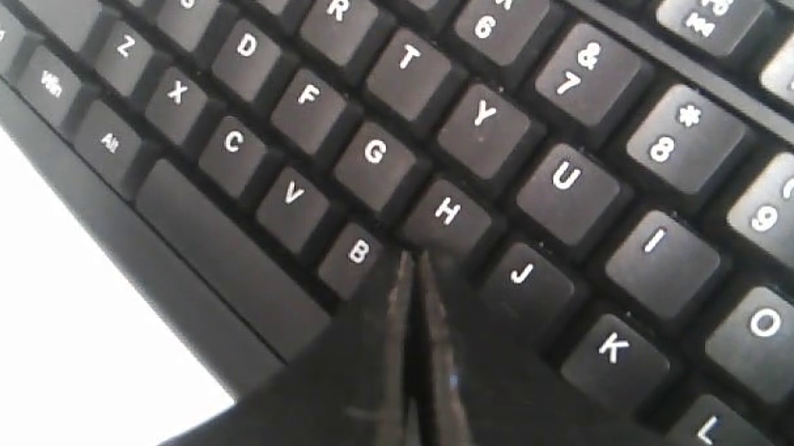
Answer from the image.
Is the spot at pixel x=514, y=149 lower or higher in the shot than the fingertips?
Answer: In the shot, the spot at pixel x=514, y=149 appears higher than the fingertips.
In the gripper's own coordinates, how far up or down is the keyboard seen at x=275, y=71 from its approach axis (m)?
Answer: For the arm to point straight at the keyboard seen at x=275, y=71, its up/down shift in the end effector's frame is 0.040 m up.
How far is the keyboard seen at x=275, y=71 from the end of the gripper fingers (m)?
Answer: Straight-line range from the fingertips to the keyboard: 0.062 m.
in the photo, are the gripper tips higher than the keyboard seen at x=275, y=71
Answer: No.
